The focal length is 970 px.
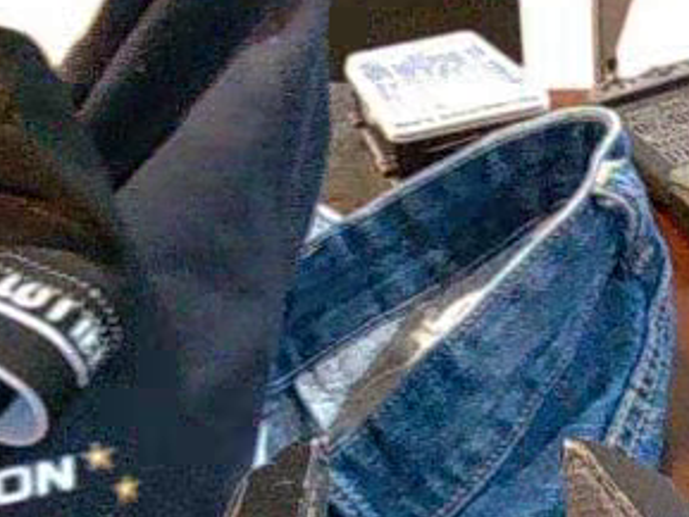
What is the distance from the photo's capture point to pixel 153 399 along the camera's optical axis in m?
0.198

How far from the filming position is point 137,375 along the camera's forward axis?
196 millimetres

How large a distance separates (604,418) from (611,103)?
30.3 centimetres

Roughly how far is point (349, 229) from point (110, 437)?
0.462 ft

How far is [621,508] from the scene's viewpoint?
0.090 meters

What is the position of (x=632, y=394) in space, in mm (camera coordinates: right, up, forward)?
(85, -40, 280)

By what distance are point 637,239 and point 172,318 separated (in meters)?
0.147

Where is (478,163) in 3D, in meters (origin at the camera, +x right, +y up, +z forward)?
(0.043, 0.030, 0.313)

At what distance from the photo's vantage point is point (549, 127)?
0.993ft

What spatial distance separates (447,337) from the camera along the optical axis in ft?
0.851

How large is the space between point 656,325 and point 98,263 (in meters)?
0.176

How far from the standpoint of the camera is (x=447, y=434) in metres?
0.257

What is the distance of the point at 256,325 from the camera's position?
0.738ft

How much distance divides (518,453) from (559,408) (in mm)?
19

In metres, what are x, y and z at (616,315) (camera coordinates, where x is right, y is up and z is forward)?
(0.081, -0.017, 0.288)

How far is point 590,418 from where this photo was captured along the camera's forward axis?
10.76 inches

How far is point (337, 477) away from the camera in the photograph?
0.816 ft

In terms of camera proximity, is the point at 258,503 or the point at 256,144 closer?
the point at 258,503

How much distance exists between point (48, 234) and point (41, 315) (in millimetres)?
23

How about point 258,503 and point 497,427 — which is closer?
point 258,503
